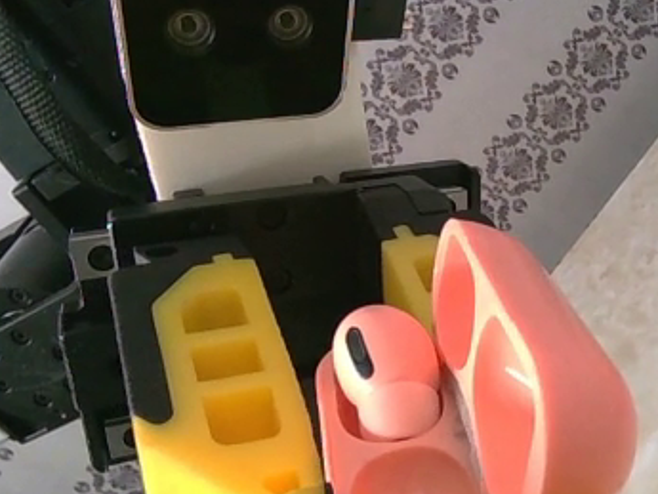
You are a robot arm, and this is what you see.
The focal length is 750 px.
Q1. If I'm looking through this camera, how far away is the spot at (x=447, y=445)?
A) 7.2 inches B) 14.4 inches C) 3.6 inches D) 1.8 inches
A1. C

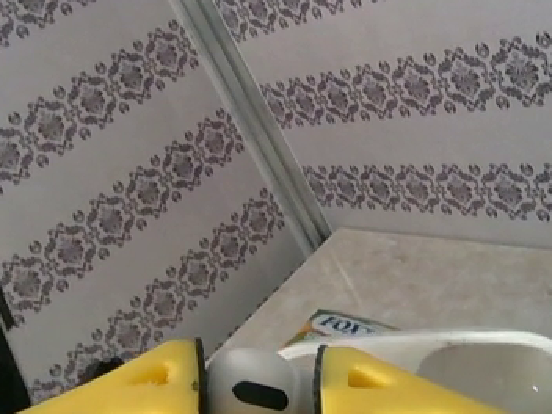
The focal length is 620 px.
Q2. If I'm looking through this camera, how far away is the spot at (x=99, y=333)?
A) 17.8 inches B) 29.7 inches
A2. B

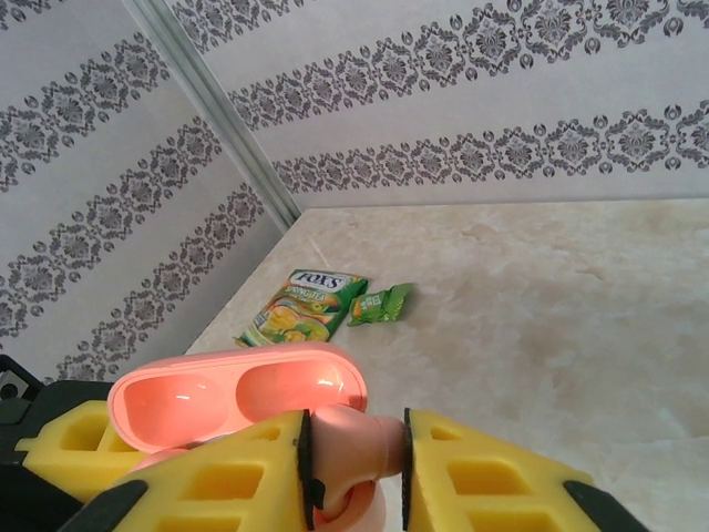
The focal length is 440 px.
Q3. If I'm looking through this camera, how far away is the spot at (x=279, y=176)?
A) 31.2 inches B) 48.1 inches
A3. A

